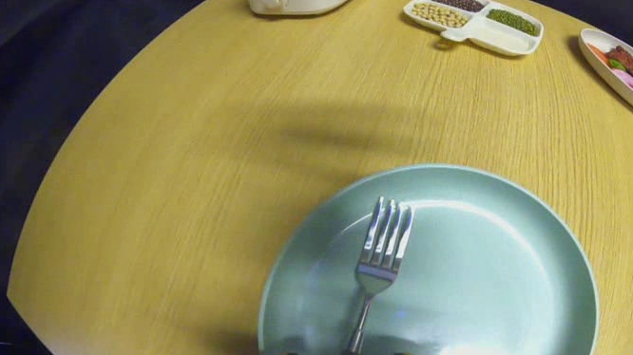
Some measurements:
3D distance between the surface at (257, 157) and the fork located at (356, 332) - 17 cm
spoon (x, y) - Not in the image
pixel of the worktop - (161, 199)
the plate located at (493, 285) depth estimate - 16 cm
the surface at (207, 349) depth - 18 cm
